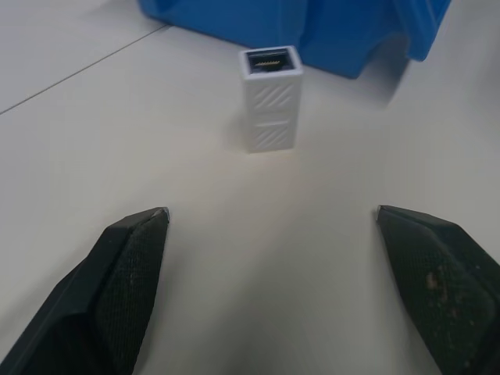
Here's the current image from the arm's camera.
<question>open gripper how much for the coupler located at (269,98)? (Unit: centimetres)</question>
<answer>2.0 cm.</answer>
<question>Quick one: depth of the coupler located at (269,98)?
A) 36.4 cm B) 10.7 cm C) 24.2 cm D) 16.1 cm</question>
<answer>B</answer>
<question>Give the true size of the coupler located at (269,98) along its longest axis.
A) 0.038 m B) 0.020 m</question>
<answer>A</answer>
